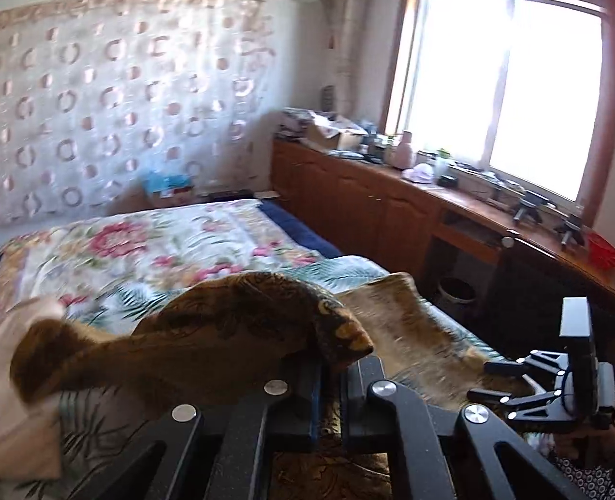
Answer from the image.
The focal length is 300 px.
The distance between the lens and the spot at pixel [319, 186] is 6 feet.
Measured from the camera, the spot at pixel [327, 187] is 6 feet away.
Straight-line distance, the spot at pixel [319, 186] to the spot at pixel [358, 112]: 2 feet.
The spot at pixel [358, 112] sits 7 feet from the camera.
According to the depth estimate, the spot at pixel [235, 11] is 5 feet from the camera.
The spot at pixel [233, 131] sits 7 feet from the camera.
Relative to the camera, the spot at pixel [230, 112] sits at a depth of 6 feet.
